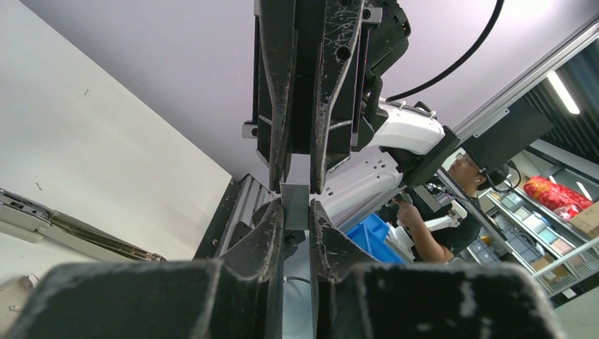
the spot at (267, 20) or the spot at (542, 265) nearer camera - the spot at (267, 20)
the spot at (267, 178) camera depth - 32.7 in
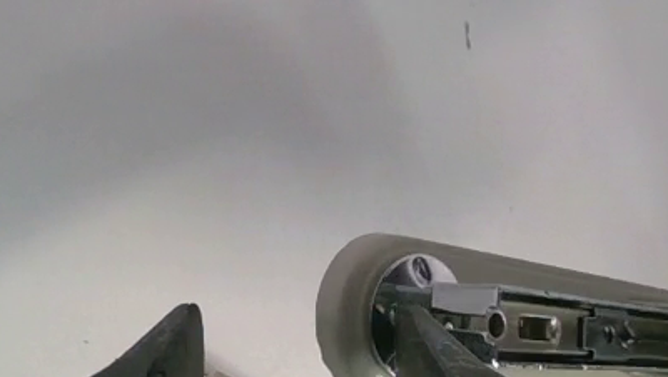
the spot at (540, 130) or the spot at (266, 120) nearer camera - the spot at (266, 120)
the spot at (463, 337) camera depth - 5.8 in
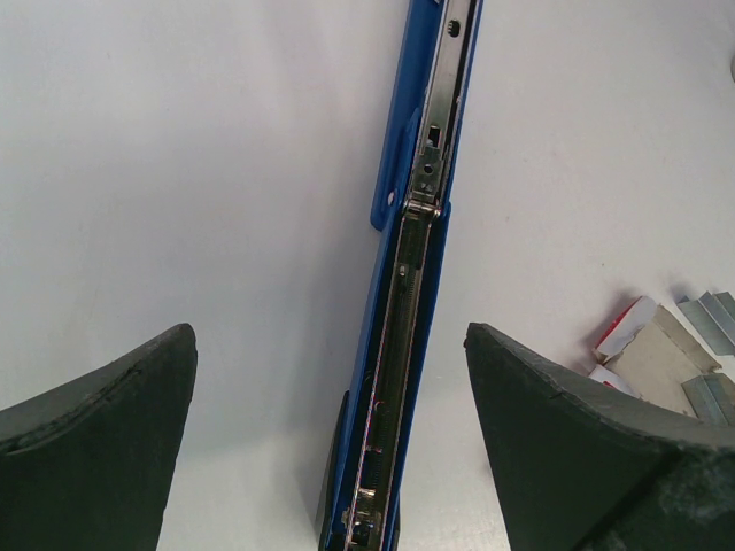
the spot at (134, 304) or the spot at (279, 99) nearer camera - the spot at (134, 304)
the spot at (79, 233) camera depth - 7.7 in
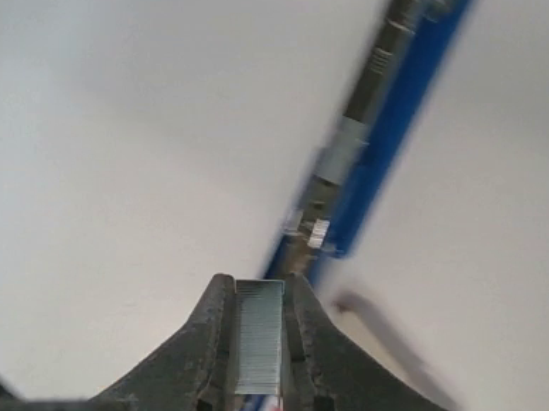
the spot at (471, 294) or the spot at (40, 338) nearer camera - the spot at (471, 294)
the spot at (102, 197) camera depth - 14.4 in
